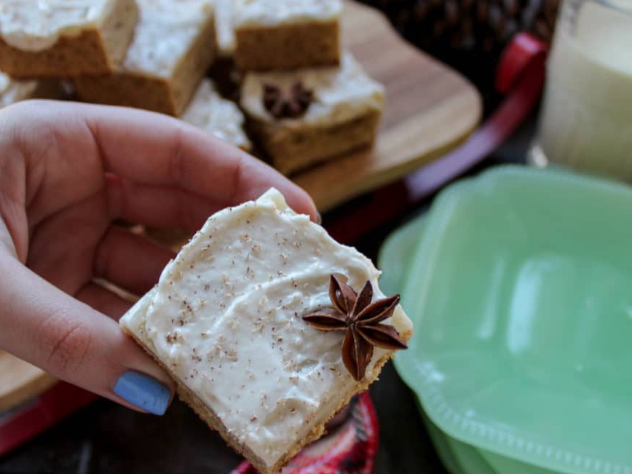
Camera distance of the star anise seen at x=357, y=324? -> Approximately 22 centimetres.
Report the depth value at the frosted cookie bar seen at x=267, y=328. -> Approximately 23 centimetres.
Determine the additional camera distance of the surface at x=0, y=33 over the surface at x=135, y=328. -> Approximately 10 centimetres.
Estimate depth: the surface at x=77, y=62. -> Approximately 33 centimetres.
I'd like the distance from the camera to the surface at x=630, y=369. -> Approximately 32 centimetres.
